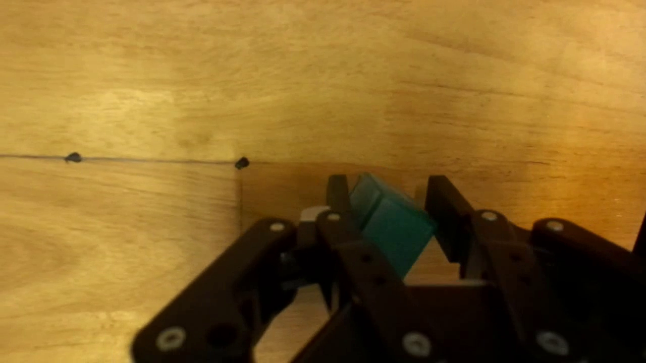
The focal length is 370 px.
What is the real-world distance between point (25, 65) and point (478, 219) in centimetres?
18.1

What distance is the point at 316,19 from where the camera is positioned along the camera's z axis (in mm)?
159

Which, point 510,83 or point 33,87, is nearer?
point 33,87

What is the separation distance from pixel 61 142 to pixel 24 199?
31mm

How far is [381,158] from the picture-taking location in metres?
0.182

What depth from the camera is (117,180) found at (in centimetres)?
16.5

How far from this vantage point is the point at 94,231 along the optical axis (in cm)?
17.3

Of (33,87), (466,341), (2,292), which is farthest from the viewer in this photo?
(2,292)

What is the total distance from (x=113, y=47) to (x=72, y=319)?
5.25 inches

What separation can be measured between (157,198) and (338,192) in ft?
0.279

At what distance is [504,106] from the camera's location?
18.5cm

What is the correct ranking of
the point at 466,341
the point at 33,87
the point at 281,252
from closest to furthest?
the point at 466,341, the point at 281,252, the point at 33,87

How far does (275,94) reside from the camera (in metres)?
0.166

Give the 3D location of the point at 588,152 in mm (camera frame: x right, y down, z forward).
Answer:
(142, -17, 200)

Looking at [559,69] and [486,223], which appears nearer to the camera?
[486,223]

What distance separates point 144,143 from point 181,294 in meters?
0.096

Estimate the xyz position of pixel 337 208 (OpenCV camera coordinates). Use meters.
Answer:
(0.004, 0.009, 0.133)

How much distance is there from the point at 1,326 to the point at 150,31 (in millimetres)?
156

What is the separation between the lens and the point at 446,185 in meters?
0.155

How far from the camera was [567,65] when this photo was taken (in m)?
0.183

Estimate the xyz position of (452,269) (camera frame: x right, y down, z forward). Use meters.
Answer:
(0.070, 0.048, 0.204)

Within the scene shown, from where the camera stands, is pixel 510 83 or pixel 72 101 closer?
pixel 72 101

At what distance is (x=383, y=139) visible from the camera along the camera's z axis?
179 millimetres
